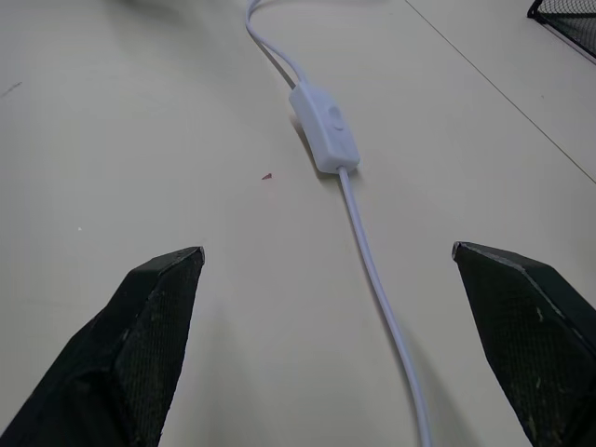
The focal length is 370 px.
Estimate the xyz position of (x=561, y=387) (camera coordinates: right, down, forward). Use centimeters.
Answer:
(4.6, 2.8, 6.3)

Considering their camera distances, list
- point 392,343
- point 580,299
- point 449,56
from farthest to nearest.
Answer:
1. point 449,56
2. point 392,343
3. point 580,299

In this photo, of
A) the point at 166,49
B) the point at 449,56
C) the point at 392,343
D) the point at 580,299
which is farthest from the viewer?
the point at 449,56

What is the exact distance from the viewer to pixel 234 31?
281 millimetres

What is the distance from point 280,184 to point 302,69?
113mm

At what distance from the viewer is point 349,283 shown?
17.2 centimetres

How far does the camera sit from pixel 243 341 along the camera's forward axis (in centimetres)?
14.2

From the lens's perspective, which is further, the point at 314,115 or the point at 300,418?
the point at 314,115

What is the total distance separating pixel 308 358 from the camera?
147 millimetres

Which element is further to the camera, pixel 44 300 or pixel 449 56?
pixel 449 56

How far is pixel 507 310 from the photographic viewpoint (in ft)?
0.252

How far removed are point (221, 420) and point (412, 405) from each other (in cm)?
7.6

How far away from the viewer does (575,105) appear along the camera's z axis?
1.052ft

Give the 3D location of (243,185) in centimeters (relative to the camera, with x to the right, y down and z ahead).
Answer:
(-2.6, -2.0, 19.6)

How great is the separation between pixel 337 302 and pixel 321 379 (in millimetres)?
35

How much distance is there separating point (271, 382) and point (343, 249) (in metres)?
0.074

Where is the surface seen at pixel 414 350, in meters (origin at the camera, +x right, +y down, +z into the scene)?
(0.053, 0.055, 0.158)

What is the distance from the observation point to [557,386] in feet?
0.207

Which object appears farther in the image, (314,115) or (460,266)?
(314,115)

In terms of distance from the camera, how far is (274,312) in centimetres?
15.5

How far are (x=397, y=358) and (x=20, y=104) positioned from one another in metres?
0.233

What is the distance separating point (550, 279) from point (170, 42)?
270 mm

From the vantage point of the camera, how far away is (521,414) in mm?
73
